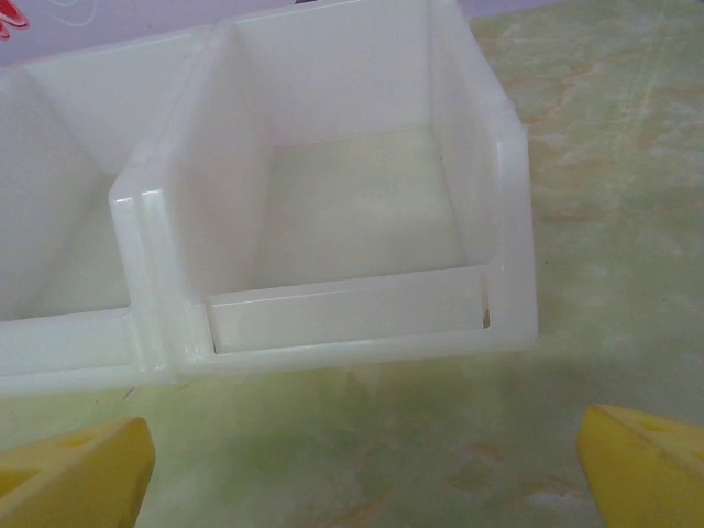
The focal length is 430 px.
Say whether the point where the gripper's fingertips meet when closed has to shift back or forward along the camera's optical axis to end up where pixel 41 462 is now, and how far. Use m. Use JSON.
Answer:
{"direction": "back", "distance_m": 0.022}

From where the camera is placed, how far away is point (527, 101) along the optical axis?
0.882ft

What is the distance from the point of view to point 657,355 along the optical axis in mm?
153

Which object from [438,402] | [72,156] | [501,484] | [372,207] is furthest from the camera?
[72,156]

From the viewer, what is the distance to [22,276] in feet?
0.71

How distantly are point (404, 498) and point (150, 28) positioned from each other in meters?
0.44

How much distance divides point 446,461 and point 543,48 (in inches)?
11.72

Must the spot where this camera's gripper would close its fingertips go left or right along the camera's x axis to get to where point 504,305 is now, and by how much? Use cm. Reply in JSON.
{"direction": "right", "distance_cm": 4.4}

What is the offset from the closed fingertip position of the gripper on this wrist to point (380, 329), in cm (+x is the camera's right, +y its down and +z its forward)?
(0.6, -1.6, 4.6)

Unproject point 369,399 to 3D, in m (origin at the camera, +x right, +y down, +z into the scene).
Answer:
(0.005, 0.051, 0.161)

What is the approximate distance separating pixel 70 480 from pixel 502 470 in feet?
0.40

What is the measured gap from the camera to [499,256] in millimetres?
129

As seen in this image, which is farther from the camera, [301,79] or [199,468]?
[301,79]

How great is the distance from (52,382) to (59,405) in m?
0.04

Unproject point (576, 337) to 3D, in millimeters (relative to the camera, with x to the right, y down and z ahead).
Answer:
(85, 28, 163)

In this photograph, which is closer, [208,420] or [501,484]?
[501,484]

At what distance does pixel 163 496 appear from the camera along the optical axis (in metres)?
0.15

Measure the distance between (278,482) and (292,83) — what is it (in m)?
0.20

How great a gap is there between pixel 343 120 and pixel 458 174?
9.9 cm

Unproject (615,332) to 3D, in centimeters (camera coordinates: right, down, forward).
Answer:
(9.9, 2.6, 16.1)

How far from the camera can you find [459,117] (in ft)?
0.57

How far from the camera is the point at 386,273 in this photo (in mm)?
196

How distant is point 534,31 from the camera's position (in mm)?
328

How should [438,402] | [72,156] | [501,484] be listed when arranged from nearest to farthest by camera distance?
[501,484] < [438,402] < [72,156]

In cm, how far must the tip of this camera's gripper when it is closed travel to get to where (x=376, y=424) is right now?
6.5

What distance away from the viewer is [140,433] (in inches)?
3.54

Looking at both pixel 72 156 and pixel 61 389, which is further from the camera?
pixel 72 156
